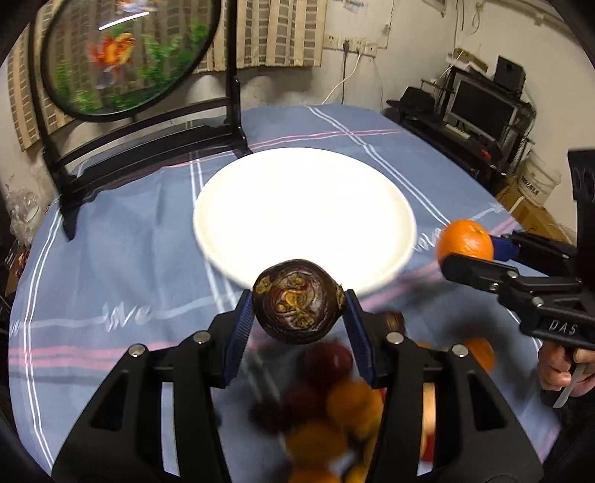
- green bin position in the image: not in this picture
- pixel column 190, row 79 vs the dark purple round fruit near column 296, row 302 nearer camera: dark purple round fruit near column 296, row 302
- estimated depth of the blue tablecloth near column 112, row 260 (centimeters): 21
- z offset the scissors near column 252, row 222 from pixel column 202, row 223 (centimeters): can't see any scissors
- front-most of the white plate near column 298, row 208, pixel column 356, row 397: pixel column 356, row 397
